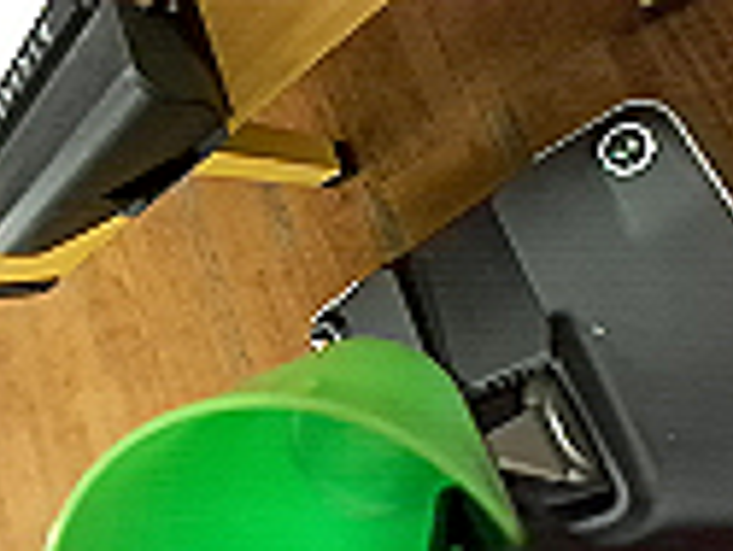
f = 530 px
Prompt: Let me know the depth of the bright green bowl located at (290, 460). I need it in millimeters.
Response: Roughly 167 mm.

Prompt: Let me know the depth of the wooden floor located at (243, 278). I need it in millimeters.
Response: Roughly 1477 mm.

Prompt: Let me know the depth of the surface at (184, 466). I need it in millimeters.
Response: Roughly 142 mm.

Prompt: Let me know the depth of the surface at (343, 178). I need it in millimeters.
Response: Roughly 1211 mm.

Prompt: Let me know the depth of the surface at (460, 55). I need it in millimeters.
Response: Roughly 998 mm.

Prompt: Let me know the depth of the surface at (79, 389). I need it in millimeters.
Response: Roughly 2221 mm.

